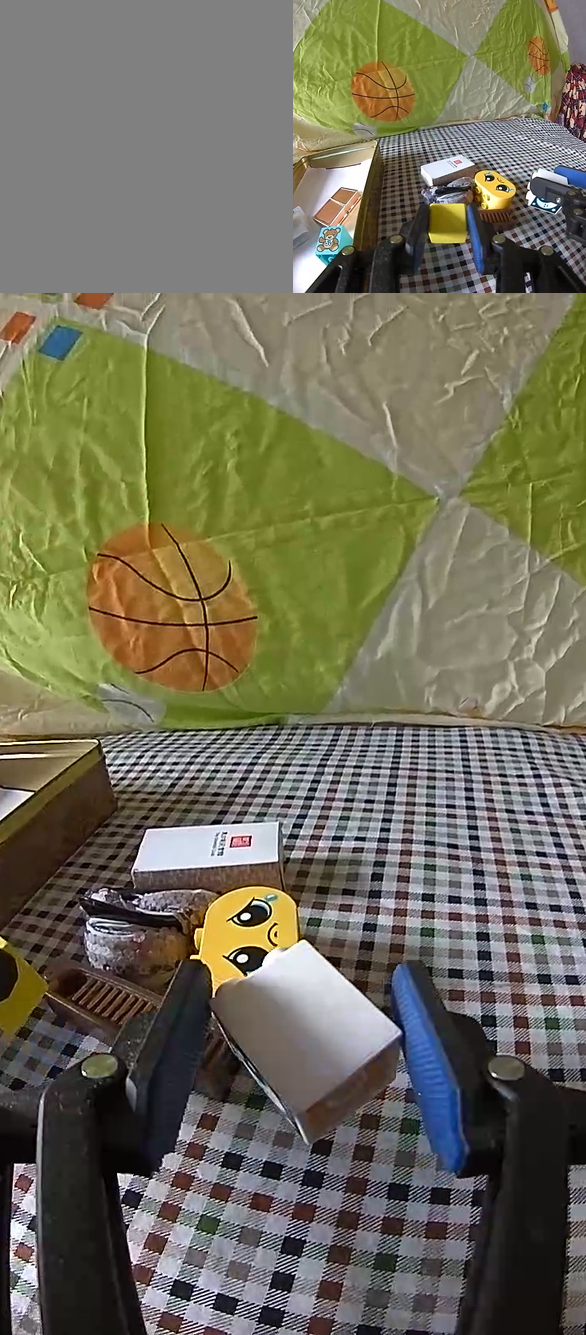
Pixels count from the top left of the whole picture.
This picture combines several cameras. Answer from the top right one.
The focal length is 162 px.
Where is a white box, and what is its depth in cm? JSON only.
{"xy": [446, 169], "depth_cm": 23.9}
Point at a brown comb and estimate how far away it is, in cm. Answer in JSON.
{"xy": [496, 217], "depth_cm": 17.3}
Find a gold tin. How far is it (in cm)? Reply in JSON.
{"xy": [373, 169], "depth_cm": 20.9}
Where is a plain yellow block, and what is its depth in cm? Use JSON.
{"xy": [448, 223], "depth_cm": 11.3}
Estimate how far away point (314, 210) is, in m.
0.18
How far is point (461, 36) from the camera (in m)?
0.32
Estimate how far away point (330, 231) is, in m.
0.13
